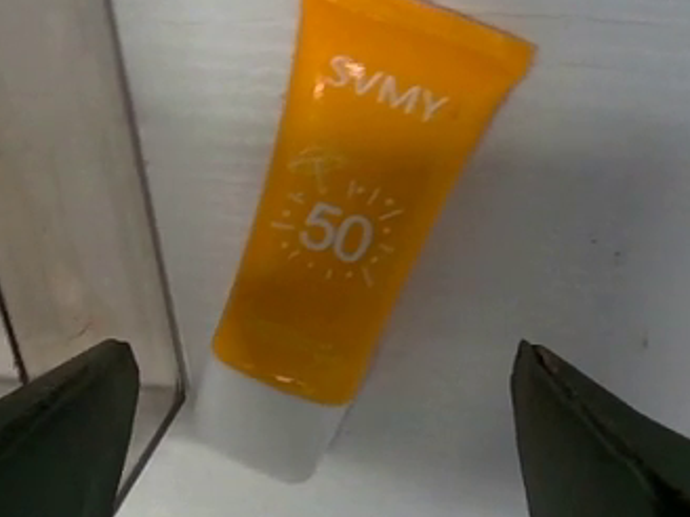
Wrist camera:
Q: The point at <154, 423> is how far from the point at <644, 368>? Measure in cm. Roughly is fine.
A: 13
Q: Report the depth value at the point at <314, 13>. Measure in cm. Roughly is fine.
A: 16
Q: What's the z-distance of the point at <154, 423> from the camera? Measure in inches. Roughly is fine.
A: 9
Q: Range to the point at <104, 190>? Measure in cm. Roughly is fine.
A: 20
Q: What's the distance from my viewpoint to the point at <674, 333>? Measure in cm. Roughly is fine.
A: 18
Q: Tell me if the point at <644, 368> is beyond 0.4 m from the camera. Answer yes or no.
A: No.
